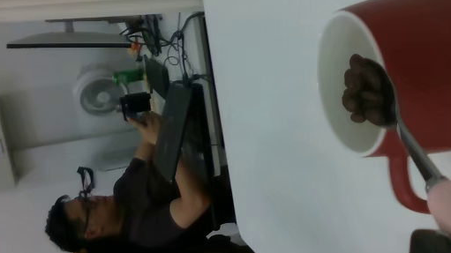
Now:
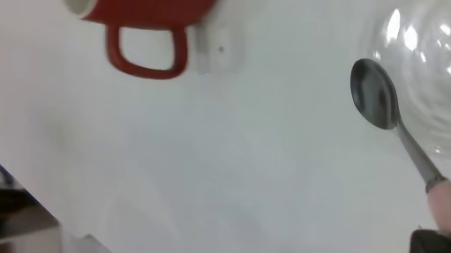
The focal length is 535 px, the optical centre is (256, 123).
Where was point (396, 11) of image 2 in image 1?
out of view
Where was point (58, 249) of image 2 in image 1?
out of view
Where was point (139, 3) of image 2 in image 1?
[432, 132]
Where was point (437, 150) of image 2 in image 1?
out of view
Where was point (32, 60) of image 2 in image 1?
[273, 151]
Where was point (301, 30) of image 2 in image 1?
out of view
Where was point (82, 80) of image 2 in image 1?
[332, 178]
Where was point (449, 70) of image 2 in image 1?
out of view
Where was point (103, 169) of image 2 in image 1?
out of view
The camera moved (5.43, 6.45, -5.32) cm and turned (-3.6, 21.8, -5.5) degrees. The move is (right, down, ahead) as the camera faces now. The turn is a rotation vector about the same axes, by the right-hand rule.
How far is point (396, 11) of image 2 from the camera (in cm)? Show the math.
In image 1: out of view, so can't triangulate
Depth by eye: about 26.1 cm
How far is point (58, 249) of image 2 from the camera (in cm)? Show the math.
In image 1: out of view, so can't triangulate
Depth by eye: about 308.2 cm
